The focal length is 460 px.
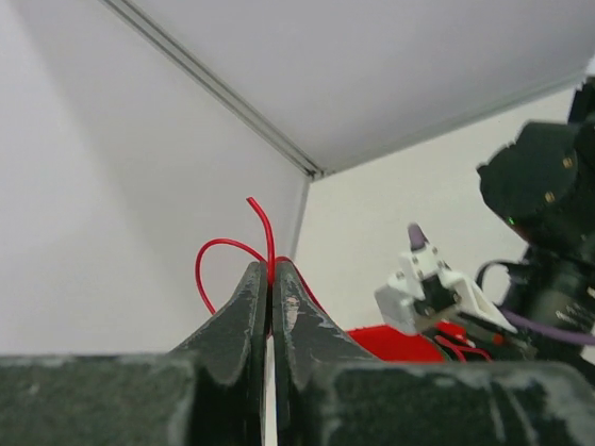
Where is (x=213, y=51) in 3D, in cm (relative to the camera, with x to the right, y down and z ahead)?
(-17.2, -34.9, 92.0)

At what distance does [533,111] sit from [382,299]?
629 mm

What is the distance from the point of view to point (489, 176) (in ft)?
0.965

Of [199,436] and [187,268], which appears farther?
[187,268]

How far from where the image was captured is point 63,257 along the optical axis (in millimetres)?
675

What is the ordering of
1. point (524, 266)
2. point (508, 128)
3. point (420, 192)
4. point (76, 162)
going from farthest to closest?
point (420, 192), point (508, 128), point (76, 162), point (524, 266)

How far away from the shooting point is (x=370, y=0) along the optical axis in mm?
774

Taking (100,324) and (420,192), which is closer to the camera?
(100,324)

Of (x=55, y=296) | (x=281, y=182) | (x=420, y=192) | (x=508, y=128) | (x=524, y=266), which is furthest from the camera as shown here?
(x=281, y=182)

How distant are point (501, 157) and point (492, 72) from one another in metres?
0.648

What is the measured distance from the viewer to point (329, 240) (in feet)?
3.172

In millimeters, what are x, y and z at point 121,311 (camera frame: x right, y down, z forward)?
(-281, 141, 724)

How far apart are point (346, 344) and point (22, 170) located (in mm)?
719

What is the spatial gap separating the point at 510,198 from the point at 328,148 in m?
0.838

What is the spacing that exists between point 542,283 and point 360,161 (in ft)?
2.559

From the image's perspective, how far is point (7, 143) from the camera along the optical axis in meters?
0.654

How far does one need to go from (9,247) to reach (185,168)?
35.3cm

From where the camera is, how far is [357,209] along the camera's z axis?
0.957 meters

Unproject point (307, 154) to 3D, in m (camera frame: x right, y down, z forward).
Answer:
(0.022, -0.169, 1.135)

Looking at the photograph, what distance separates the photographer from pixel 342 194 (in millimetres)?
1018

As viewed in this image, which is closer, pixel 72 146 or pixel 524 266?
pixel 524 266

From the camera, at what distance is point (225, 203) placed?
0.943 m

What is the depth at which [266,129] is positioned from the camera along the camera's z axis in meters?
1.067
